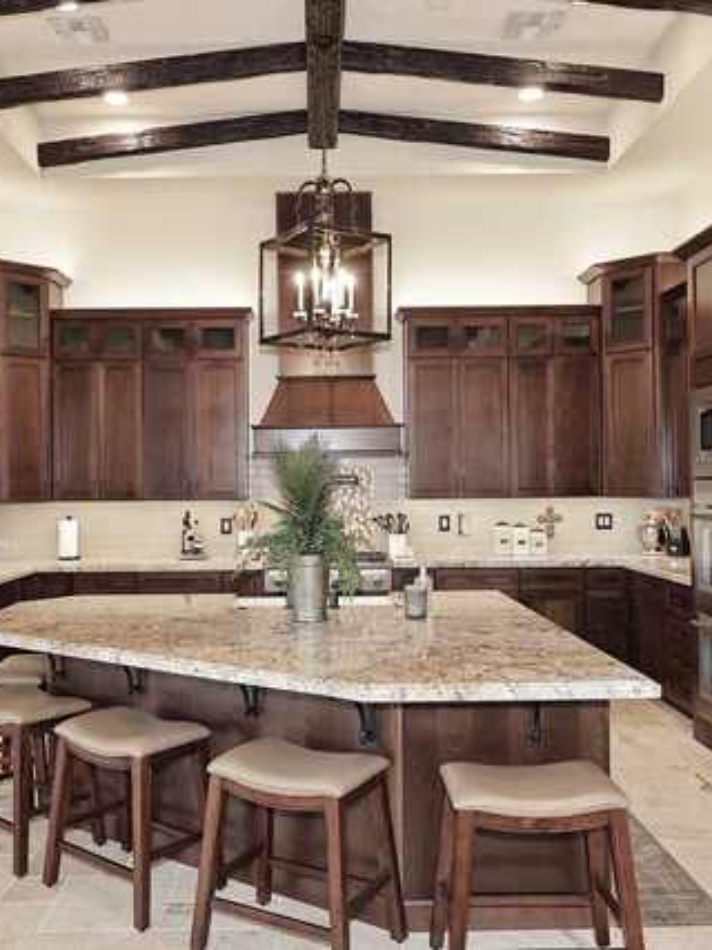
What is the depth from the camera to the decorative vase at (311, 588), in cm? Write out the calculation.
Edge pixels: (309, 554), (308, 623)
True span parallel to the image plane ≈ 26.1 cm
Apparent span = √((309 - 308)² + (623 - 554)²) = 69 px
Focal length ≈ 890 px
Depth = focal length × true span / apparent span = 890 × 26.1 / 69 = 336.7 cm
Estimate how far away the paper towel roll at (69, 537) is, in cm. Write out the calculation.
Edge pixels: (68, 515), (68, 560)
True span parallel to the image plane ≈ 33.2 cm
Apparent span = 560 - 515 = 45 px
Depth = focal length × true span / apparent span = 890 × 33.2 / 45 = 656.6 cm
